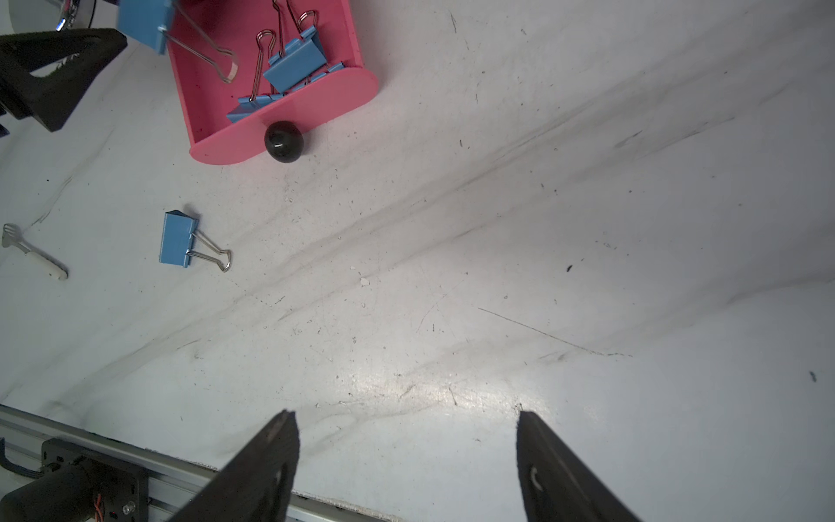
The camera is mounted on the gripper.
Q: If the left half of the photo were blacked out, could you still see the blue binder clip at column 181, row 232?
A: no
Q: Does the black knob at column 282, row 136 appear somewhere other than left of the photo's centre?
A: no
